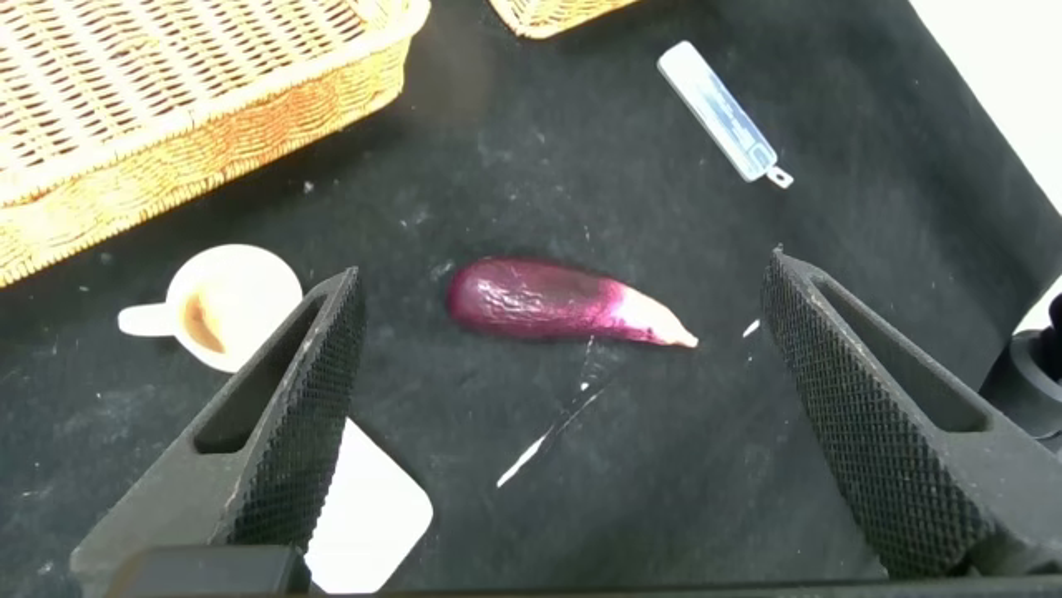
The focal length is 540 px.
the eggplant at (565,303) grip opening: 1.6 inches.
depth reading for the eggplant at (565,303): 12.1 inches.
